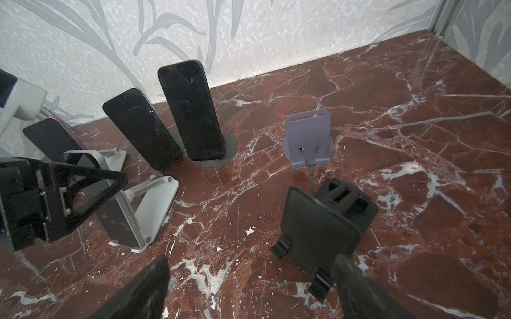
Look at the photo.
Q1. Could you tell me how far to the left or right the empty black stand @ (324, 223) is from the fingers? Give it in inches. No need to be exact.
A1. 3 right

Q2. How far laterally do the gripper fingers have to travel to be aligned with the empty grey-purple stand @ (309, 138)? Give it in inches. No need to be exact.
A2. 4 right

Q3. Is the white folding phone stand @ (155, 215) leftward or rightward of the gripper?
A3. left

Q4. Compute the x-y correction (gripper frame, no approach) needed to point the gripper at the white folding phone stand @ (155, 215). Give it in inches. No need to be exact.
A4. 6 left, then 5 down

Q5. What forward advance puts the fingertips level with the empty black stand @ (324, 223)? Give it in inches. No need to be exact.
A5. 2

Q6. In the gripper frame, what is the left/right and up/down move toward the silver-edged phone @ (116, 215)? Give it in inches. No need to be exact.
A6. 7 left, then 4 down

